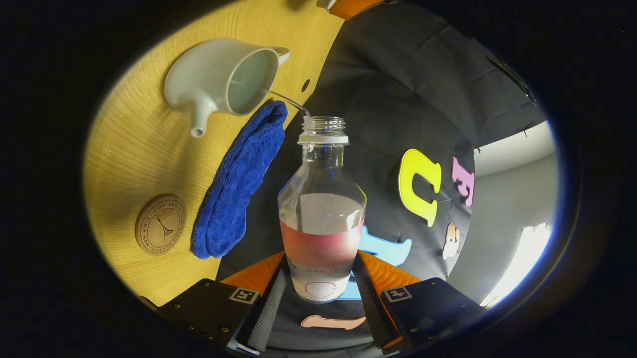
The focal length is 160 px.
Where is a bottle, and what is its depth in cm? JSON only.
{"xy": [321, 195], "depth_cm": 8.8}
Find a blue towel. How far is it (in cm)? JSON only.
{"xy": [220, 222], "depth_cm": 25.6}
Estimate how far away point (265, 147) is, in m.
0.32
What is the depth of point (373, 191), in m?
0.56
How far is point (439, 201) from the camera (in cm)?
66.2
